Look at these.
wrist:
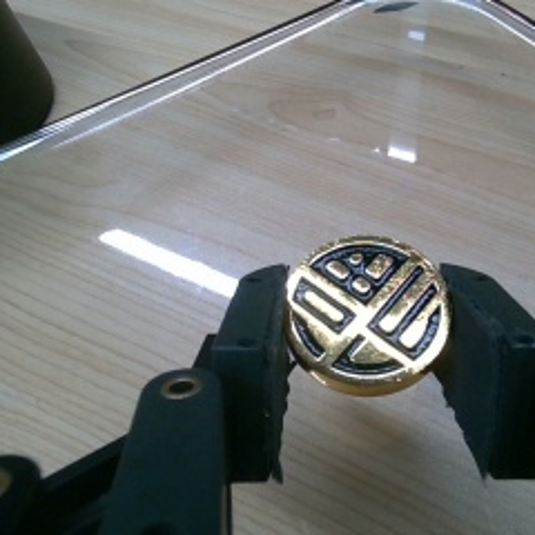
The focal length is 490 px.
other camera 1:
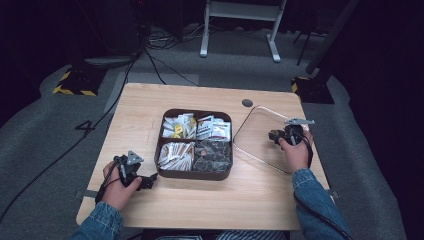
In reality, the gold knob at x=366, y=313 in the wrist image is 2.9 cm wide.
